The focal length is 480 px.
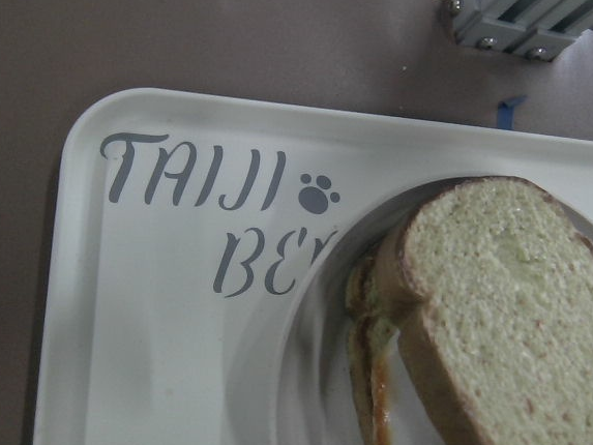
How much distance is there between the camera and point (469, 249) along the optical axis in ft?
0.59

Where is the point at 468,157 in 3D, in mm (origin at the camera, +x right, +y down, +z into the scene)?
(92, -35, 257)

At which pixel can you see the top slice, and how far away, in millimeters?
(517, 300), 180 millimeters

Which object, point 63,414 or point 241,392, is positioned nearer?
point 63,414

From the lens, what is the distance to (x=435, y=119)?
0.26m

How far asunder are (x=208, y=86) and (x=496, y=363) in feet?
0.56

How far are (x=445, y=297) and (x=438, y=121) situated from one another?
4.84 inches

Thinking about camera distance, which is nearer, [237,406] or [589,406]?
[589,406]

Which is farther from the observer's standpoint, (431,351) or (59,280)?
(59,280)

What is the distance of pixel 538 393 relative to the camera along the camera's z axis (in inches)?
6.55

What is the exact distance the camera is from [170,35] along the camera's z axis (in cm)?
22.8

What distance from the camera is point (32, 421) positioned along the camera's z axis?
18.0cm

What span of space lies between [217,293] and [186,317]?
0.053ft

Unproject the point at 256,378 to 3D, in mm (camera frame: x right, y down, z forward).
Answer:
(-17, 66, 204)

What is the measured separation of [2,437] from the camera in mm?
176

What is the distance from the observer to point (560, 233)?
0.20 metres

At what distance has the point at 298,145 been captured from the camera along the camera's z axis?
23.2 cm

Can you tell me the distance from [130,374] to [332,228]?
10.8 centimetres
